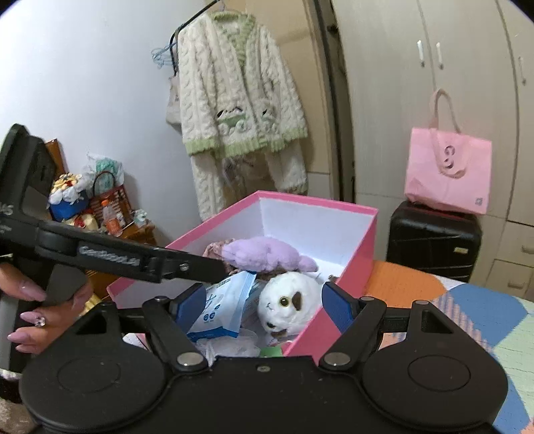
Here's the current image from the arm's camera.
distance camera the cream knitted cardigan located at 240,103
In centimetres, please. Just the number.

87.3

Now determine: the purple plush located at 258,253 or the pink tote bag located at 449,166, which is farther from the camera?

pink tote bag

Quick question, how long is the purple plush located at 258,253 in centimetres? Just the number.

9.3

